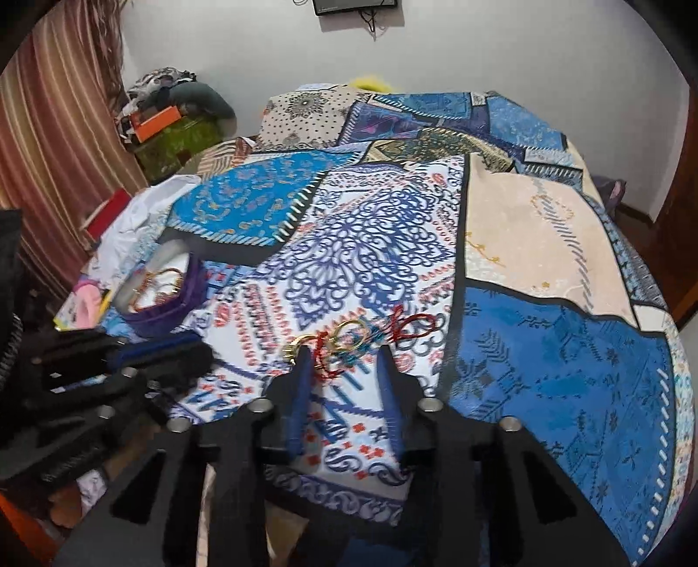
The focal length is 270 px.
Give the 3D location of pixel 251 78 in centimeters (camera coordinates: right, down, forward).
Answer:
(-53.0, -125.0, 117.6)

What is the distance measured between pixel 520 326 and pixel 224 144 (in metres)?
1.19

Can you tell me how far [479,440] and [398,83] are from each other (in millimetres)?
1507

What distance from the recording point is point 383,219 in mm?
179

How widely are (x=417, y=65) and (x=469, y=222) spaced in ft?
4.36

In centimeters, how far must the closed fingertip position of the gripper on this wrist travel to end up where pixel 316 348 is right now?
1.5

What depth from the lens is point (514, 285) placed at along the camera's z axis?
0.14 meters

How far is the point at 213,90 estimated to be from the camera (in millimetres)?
1172

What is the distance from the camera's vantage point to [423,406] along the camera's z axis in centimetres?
7.7

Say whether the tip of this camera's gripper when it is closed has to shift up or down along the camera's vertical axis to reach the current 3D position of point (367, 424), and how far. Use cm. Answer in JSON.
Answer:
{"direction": "down", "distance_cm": 1.8}

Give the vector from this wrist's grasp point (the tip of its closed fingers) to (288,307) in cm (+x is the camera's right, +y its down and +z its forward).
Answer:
(-3.1, -2.6, 2.3)

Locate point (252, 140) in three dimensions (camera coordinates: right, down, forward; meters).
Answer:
(-0.343, -0.583, 0.906)

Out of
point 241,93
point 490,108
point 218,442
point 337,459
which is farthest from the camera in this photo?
point 241,93

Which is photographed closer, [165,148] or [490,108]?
[490,108]

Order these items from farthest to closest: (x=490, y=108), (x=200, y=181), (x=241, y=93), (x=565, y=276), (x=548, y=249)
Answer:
(x=241, y=93) → (x=200, y=181) → (x=490, y=108) → (x=548, y=249) → (x=565, y=276)

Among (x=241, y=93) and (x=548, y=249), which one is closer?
(x=548, y=249)

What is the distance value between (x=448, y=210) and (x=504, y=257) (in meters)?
0.06

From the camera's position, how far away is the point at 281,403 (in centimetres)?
7.8

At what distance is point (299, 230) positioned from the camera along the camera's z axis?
262 mm

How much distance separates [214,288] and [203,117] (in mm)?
1688

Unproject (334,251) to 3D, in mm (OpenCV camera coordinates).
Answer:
(-4, -24, 168)

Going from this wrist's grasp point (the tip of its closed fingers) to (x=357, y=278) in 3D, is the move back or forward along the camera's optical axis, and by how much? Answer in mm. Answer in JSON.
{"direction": "forward", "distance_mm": 25}

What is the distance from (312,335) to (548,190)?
309mm

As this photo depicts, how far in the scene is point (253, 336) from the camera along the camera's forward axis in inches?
5.68

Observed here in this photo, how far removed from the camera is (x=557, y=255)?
15.4 centimetres

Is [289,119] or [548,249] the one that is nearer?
[548,249]

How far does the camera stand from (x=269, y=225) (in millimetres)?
274
